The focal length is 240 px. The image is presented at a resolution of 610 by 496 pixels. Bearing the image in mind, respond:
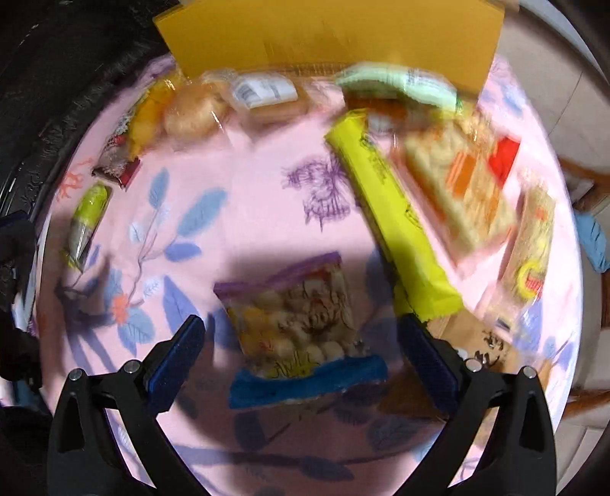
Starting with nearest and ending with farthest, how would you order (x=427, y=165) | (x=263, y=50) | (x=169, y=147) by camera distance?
(x=427, y=165)
(x=263, y=50)
(x=169, y=147)

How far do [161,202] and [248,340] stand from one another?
140 mm

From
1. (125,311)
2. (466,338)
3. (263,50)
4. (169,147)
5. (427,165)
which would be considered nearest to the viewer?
(466,338)

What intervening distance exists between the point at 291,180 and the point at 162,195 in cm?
11.2

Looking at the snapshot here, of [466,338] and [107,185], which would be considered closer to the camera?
[466,338]

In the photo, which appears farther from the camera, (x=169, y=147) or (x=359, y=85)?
(x=169, y=147)

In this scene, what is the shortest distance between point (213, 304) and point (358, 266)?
0.286 feet

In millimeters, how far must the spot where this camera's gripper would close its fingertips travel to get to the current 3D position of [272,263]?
34

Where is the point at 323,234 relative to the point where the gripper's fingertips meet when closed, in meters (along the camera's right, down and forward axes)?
(0.011, -0.045, 0.006)

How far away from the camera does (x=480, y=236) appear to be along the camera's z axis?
9.4cm

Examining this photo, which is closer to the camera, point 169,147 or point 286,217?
point 286,217

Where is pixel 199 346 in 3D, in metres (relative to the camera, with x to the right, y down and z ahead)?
(-0.051, 0.048, 0.102)

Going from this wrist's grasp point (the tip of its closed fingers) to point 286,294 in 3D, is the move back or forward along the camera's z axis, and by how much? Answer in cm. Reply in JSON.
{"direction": "back", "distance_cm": 2.1}

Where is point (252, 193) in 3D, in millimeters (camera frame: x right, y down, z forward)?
(-34, -38, 153)

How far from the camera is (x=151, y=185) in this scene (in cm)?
17.8

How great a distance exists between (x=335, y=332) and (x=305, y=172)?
4.13 inches

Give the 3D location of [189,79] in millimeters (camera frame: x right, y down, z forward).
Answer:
(-134, -203, 201)

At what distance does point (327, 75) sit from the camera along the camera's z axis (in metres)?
0.18

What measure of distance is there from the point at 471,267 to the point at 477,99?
0.17m

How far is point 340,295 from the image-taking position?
10.5 centimetres

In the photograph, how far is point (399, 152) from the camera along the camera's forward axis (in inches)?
4.87

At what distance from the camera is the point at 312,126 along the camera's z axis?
0.551ft

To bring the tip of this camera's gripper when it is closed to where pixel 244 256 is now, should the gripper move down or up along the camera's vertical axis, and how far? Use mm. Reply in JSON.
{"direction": "up", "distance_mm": 33}

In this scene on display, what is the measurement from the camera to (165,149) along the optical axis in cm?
19.3

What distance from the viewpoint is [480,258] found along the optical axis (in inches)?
4.40

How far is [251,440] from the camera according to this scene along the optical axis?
0.10m

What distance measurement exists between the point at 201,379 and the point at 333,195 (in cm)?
14.0
